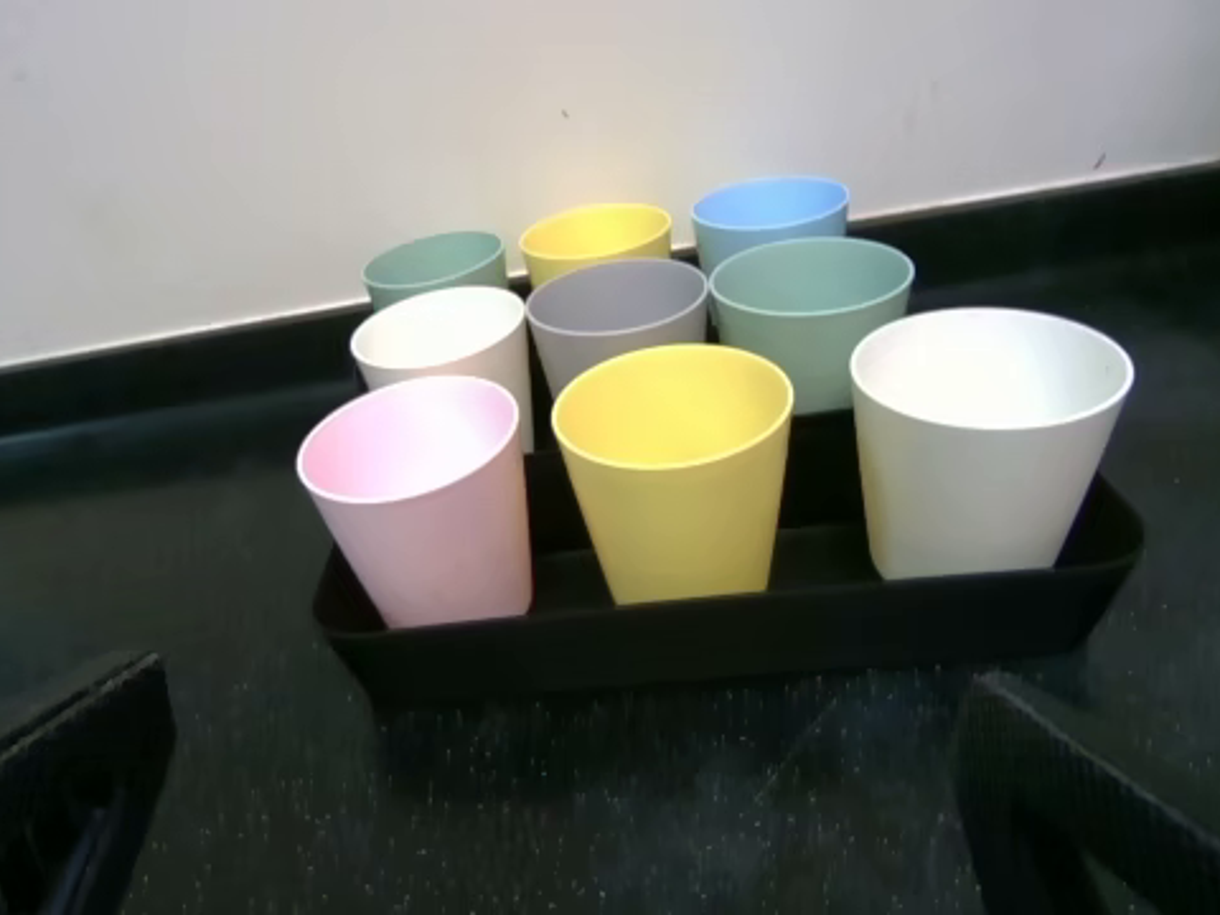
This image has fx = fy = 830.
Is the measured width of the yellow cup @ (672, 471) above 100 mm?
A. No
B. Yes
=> A
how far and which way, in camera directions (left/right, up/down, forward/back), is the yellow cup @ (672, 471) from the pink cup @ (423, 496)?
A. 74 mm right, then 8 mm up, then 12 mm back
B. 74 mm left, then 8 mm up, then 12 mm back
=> A
